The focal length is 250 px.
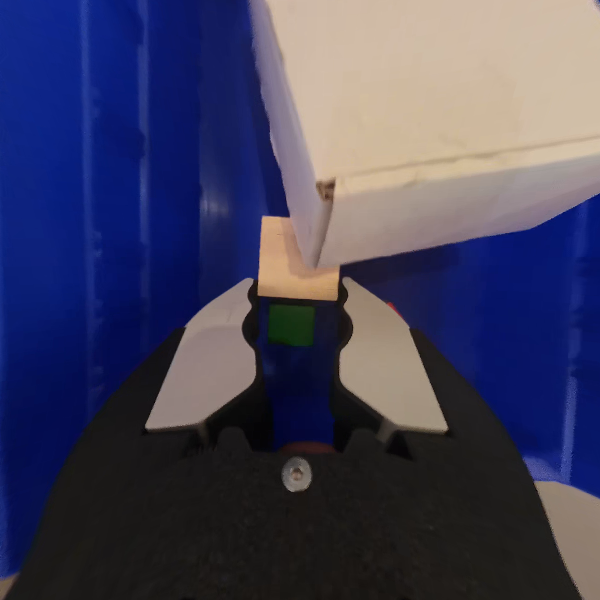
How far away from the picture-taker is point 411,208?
7.2 cm

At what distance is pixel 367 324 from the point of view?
9.4 centimetres

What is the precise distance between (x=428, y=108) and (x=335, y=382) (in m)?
0.08

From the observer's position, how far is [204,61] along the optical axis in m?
0.15

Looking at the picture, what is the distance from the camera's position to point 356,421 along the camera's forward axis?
0.230 feet

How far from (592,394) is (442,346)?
65 millimetres

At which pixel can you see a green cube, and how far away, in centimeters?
(291, 325), 13.4 centimeters

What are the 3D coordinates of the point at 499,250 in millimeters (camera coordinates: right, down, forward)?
(121, -30, 153)

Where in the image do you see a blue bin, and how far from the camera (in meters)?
[113,194], 0.093 meters

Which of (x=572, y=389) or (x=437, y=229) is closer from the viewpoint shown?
(x=437, y=229)

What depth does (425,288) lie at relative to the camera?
16.2 centimetres

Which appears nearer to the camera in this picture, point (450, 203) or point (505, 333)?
point (450, 203)

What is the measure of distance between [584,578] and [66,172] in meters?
0.37

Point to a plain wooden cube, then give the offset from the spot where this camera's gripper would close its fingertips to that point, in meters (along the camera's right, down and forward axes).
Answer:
(279, 259), offset (-0.009, -0.009, -0.023)

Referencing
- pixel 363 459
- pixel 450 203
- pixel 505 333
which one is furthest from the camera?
pixel 505 333

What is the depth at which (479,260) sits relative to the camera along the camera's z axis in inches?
6.35

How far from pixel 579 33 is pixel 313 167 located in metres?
0.09

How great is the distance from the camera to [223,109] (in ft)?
0.50

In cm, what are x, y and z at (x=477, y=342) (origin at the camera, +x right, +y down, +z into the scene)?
(11.6, 2.8, 16.4)

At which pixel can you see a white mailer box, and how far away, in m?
(438,113), 0.065 m

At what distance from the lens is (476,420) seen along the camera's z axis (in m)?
0.06
